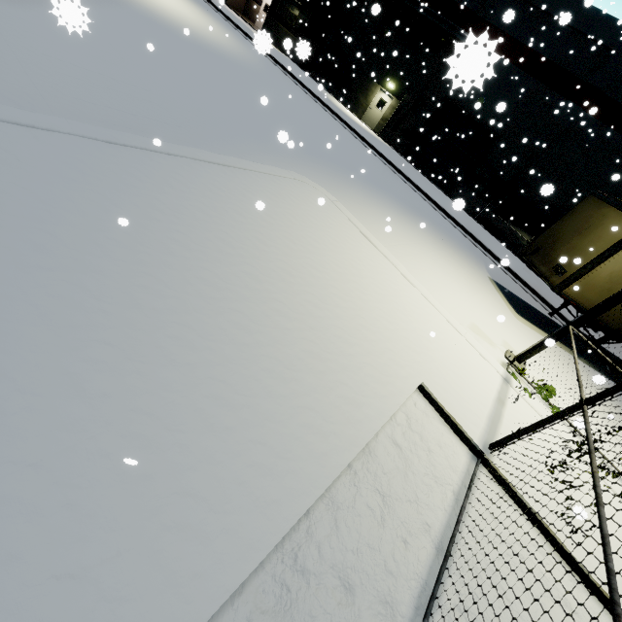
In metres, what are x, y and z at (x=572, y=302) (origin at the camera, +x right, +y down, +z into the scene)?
(8.44, -0.27, 10.02)

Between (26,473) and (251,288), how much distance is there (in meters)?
2.53

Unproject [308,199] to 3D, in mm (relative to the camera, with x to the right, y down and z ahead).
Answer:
(-53, -2442, 6824)

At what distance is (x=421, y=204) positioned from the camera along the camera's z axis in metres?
15.5

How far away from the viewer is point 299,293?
4254mm

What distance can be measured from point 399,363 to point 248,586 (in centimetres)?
310

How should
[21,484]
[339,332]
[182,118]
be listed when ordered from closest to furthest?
[21,484]
[339,332]
[182,118]

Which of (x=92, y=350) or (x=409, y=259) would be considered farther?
(x=409, y=259)

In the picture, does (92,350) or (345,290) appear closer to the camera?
(92,350)

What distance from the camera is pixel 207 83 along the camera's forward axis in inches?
378

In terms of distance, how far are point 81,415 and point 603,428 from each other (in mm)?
10659

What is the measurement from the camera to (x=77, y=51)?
6.23 meters

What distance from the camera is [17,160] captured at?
3154 millimetres

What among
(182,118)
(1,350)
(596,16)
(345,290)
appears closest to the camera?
(1,350)

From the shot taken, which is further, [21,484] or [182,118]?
[182,118]

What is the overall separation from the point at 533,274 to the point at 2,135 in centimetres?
2382

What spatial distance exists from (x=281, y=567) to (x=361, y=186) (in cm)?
1136

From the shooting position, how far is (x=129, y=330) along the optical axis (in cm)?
258

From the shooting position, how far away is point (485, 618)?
108 inches

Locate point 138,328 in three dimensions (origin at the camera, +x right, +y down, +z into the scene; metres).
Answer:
(-1.47, 0.14, 2.64)

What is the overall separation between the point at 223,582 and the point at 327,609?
85 centimetres

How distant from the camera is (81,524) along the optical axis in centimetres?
170

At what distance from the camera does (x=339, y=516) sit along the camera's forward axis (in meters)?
2.63
